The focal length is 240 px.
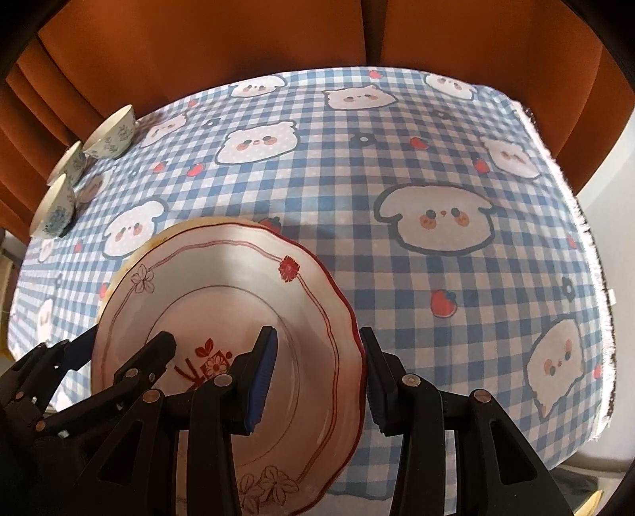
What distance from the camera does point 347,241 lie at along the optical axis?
196 mm

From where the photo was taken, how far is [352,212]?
207 millimetres

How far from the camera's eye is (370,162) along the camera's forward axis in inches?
9.05

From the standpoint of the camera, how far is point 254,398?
0.234 ft

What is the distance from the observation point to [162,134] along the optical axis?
31.5cm

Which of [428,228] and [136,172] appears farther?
[136,172]

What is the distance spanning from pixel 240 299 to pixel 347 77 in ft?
1.286

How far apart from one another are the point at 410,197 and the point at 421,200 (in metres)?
0.011

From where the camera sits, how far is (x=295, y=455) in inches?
3.59

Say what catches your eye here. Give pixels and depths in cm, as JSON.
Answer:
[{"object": "counter", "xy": [437, 206], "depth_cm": 20.1}]

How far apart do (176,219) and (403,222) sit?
0.227 m

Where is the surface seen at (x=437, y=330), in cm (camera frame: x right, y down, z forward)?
(9.1, 4.3, 16.2)

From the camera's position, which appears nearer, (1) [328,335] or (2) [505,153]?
(1) [328,335]

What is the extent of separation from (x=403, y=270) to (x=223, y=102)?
400 mm

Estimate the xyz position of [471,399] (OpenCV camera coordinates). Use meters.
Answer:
(0.054, 0.044, 0.063)

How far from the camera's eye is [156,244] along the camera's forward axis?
0.443 ft

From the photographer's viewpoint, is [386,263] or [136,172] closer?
[386,263]

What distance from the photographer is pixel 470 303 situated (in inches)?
6.52
